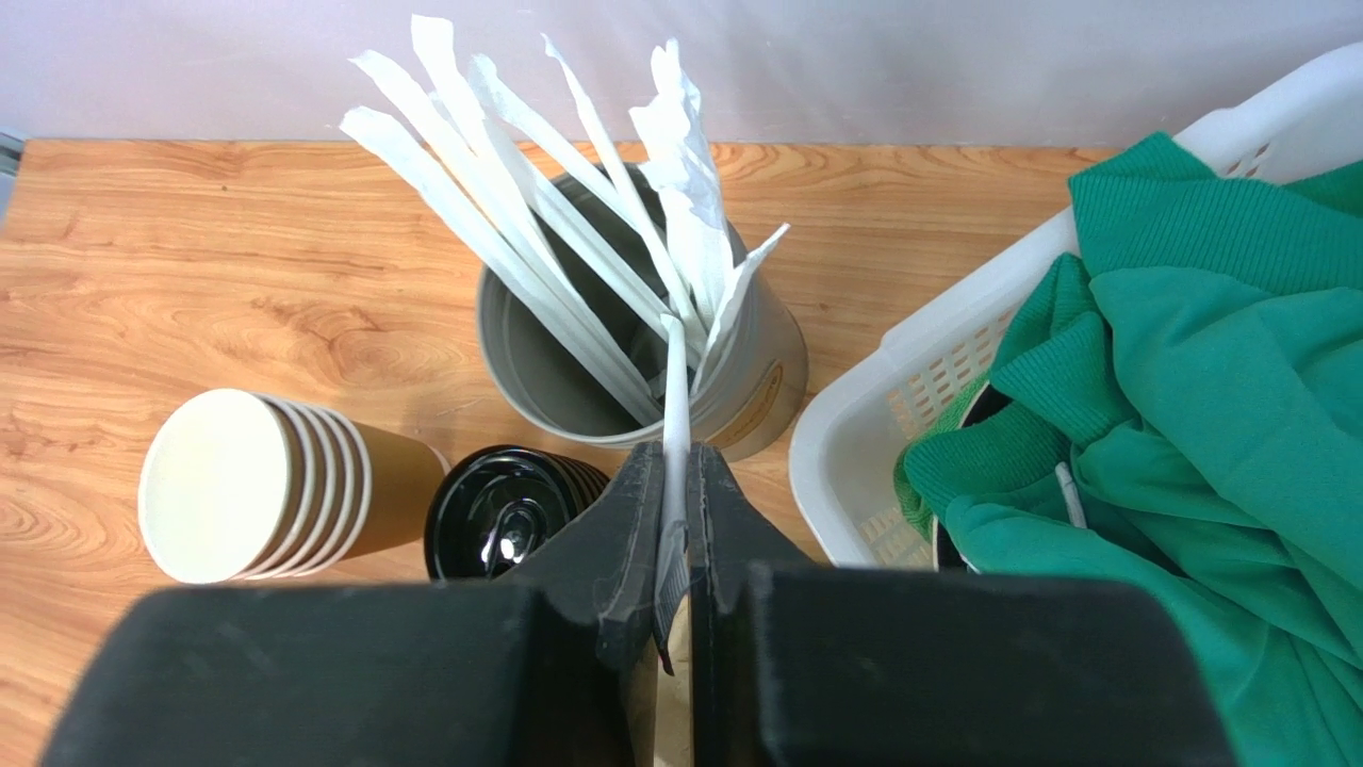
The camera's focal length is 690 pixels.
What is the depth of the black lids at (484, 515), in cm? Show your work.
Real size ≈ 8.9 cm
Edge pixels: (426, 563), (560, 455)
Apparent size = √((560 − 426)² + (563 − 455)²) = 172 px
Depth = focal length × real size ÷ apparent size = 690 × 8.9 ÷ 172 = 35.7 cm
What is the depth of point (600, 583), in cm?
7.6
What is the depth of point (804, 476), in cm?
26.4
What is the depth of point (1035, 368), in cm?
21.4
